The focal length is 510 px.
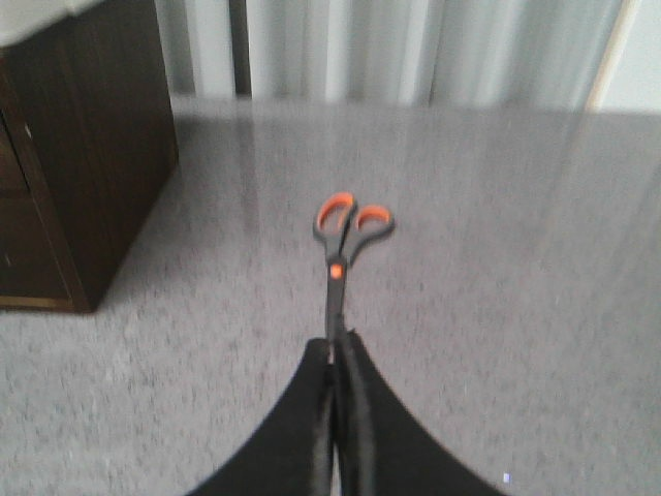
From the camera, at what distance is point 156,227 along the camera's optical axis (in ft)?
1.613

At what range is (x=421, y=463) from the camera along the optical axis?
0.219 ft

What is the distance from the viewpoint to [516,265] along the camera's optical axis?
472 mm

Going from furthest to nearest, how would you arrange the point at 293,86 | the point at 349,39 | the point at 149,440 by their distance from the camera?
the point at 293,86 → the point at 349,39 → the point at 149,440

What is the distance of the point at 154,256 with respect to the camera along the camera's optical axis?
458mm

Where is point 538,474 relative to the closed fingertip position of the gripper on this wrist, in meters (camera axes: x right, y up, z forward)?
(0.127, -0.115, 0.198)

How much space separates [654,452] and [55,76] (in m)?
0.451

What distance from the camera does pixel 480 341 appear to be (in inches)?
15.62

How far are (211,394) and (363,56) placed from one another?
0.537 metres

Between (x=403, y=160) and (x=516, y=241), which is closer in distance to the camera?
(x=516, y=241)

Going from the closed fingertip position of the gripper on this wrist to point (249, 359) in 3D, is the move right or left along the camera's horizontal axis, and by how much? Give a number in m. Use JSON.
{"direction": "left", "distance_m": 0.060}

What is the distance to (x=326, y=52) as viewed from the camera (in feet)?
2.345

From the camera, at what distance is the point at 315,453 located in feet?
0.231

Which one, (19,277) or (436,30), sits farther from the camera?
(436,30)

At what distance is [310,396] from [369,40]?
69.4 cm

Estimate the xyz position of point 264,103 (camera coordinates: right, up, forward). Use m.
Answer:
(-0.091, 0.192, 0.742)

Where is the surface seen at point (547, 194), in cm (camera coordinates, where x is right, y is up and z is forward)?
(24.6, 4.6, 57.0)

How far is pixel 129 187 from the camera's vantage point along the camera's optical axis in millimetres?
455

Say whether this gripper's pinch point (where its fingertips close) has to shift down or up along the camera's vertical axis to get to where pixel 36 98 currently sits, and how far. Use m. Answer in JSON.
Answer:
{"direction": "up", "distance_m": 0.113}

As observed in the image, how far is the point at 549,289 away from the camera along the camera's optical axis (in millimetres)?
447

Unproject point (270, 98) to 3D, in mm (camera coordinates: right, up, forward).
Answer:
(-85, 204, 759)

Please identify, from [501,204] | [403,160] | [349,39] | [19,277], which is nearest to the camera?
[19,277]

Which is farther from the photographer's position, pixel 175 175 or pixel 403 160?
pixel 403 160

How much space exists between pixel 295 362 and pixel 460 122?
18.66 inches

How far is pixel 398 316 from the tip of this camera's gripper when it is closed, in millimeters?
304

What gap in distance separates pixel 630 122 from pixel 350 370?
0.790m

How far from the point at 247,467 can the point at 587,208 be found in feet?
1.866
